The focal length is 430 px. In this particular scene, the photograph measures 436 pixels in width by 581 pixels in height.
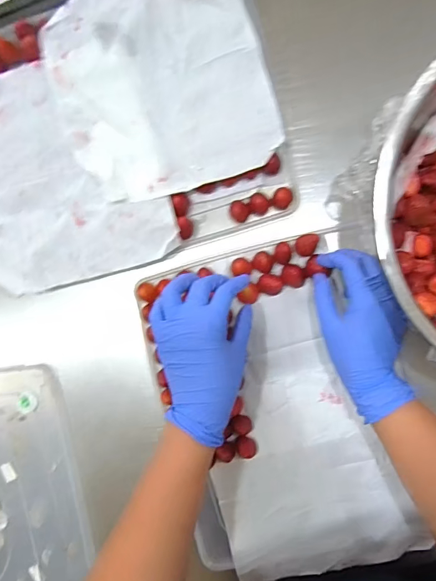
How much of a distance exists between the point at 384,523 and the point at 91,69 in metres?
0.58

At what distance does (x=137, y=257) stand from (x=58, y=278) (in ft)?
0.31

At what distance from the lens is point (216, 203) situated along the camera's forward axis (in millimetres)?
495

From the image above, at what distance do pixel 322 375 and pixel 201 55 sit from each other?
0.36m

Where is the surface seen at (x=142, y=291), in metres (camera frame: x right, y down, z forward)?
(-0.083, 0.002, 0.487)

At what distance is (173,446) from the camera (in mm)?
383

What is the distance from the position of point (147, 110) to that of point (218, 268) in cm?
17.9

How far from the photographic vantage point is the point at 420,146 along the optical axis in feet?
1.39

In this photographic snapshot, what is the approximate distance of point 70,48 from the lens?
18.88 inches

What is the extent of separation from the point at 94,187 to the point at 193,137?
0.384ft

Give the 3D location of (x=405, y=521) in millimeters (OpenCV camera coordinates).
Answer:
(212, 260, 455)

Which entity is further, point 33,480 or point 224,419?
point 33,480

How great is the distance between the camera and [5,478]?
51.4 centimetres

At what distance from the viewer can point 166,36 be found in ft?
1.55

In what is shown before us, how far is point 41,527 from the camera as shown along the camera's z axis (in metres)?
0.50

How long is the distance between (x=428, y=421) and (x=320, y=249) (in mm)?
208

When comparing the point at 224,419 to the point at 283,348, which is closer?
the point at 224,419

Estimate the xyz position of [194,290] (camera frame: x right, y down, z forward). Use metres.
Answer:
(-0.022, 0.001, 0.419)

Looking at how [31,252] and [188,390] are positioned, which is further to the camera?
[31,252]

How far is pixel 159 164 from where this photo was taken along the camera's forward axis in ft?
1.54

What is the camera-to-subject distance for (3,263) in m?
0.49
